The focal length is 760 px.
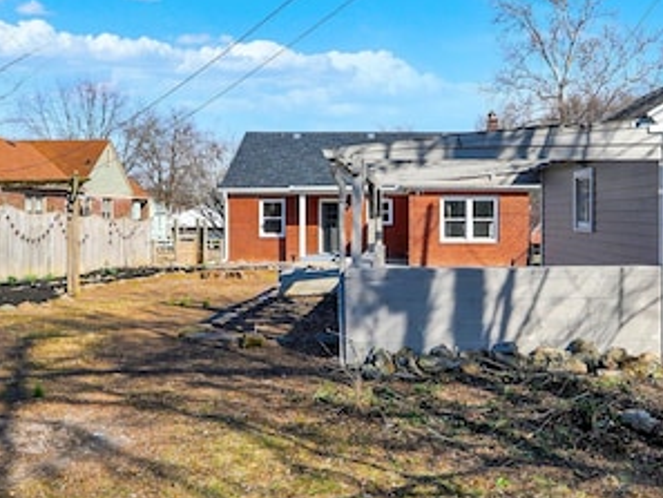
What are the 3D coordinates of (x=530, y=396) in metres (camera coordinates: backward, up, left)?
(-6.93, -1.35, -1.84)

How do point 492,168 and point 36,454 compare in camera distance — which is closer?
point 36,454

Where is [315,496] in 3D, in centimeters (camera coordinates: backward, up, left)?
(-474, -149, 8)

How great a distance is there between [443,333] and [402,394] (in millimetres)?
1496

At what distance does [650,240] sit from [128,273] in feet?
50.1

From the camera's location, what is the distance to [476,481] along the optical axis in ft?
16.2

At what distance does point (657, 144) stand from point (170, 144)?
143ft

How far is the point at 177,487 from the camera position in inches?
195

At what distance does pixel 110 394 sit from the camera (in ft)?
23.9

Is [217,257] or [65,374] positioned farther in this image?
[217,257]

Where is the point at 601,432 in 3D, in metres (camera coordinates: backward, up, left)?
(-5.77, -1.42, -2.09)

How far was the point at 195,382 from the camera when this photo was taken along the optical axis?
773 centimetres

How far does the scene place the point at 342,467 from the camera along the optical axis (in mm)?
5223

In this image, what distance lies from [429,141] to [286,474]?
4.25m

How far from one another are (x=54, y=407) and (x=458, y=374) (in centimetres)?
379

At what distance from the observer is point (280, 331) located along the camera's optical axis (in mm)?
11234

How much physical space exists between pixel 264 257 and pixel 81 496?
62.4 ft

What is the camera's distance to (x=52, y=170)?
34341mm

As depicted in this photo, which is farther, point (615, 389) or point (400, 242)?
point (400, 242)

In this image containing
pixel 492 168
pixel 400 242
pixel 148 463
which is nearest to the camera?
pixel 148 463

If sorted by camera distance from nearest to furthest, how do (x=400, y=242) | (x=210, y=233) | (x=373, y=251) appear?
(x=373, y=251) → (x=400, y=242) → (x=210, y=233)

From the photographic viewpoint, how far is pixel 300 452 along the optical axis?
5.55m

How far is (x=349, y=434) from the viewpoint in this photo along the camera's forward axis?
593 centimetres
